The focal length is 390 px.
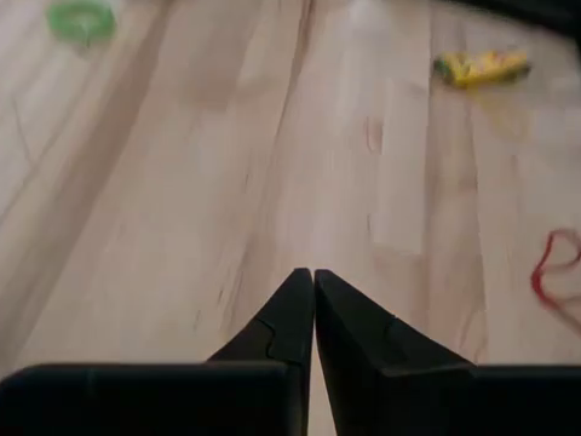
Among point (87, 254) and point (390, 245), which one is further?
point (390, 245)

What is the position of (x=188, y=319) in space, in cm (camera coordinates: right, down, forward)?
(-6.5, 6.4, 24.7)

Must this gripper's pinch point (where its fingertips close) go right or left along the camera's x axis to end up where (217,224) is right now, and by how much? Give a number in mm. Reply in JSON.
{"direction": "left", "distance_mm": 59}

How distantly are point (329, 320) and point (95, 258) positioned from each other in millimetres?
217

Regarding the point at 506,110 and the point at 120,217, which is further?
the point at 506,110

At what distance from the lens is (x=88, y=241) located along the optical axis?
0.256m

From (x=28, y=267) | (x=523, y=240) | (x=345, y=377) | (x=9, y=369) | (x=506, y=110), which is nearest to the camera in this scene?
(x=345, y=377)

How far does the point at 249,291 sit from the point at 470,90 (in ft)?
1.041

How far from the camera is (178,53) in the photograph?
349 mm

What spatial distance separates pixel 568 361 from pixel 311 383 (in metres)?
0.197

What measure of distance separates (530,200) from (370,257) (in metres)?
0.175

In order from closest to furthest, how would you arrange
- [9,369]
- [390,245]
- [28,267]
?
[9,369] → [28,267] → [390,245]

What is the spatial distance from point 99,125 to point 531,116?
417 mm

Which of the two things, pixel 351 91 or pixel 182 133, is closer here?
pixel 182 133

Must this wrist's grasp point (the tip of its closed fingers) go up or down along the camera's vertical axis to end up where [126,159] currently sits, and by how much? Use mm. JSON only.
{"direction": "up", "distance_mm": 64}

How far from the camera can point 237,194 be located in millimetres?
296

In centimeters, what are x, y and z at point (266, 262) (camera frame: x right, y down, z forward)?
(-1.7, 3.1, 27.7)

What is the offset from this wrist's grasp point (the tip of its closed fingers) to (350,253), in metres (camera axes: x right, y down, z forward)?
(0.038, 0.007, 0.184)

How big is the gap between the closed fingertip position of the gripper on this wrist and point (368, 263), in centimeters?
19.1

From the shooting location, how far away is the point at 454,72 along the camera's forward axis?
1.310 ft

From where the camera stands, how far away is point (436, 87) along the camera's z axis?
40.2 centimetres

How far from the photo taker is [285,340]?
2.61 inches

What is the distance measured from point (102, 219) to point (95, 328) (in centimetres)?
7.4

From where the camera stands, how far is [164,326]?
0.794ft

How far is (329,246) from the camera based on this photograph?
0.293 meters

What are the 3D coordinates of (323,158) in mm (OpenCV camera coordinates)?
(28, -50, 330)

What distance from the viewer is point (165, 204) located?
0.280 metres
